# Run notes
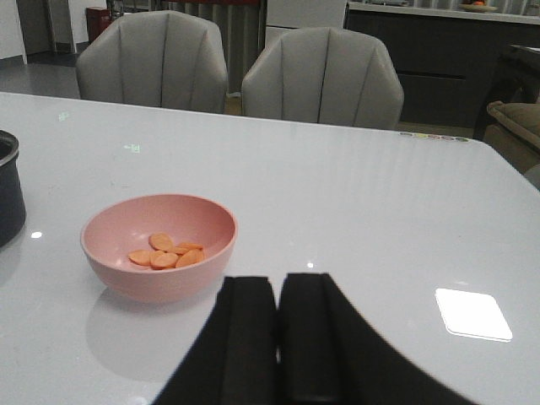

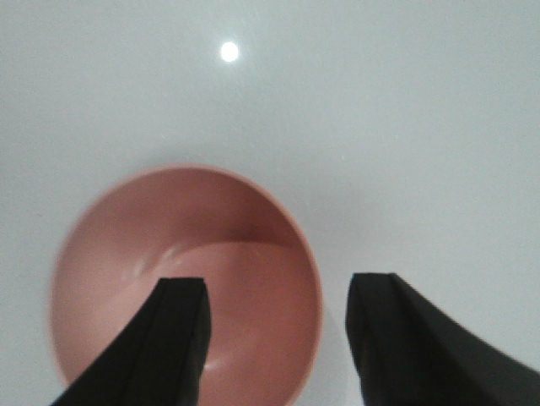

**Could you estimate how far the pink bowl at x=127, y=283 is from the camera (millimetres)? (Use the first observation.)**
About 321 mm

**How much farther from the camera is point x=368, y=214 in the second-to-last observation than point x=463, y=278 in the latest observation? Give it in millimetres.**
301 mm

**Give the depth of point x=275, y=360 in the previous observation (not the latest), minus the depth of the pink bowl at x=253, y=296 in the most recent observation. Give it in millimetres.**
-150 mm

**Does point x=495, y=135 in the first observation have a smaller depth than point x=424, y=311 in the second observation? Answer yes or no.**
No

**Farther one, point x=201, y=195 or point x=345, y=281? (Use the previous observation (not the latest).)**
Point x=201, y=195

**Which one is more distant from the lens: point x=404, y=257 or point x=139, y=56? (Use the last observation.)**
Point x=139, y=56

